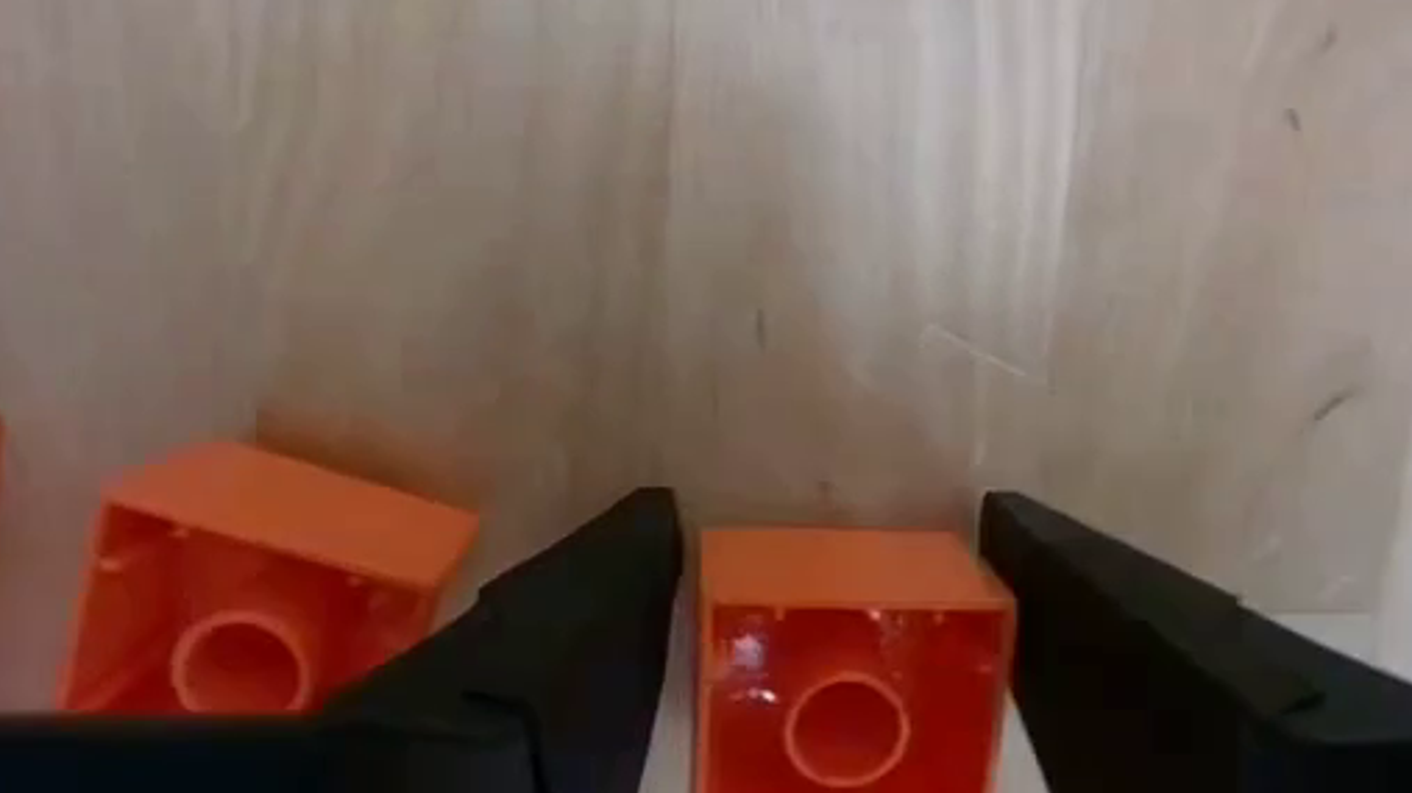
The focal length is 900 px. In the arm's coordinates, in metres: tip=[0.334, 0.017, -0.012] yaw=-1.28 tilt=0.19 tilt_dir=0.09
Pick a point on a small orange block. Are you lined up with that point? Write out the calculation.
Small orange block: at (853, 644)
Going straight down, the gripper lands at: (835, 522)
Error right in the image ≈ -0.001 m
Error up in the image ≈ -0.005 m
Image right, in the arm's axes = (cos(yaw), sin(yaw)) = (cos(-1.28), sin(-1.28)) = (0.287, -0.958)
Image up, in the arm's axes = (-sin(yaw), cos(yaw)) = (0.958, 0.287)
Move = error right × image right + error up × image up = -0.001 × (0.287, -0.958) + (-0.005) × (0.958, 0.287) = (-0.005, 0.000) m
Goal = tip + move = (0.334, 0.017) + (-0.005, 0.000) = (0.329, 0.017) m
Length of the move = √((-0.005)² + 0.000²) = 0.005 m
Lined up (within 0.02 m)? 0.005 < 0.02, so yes
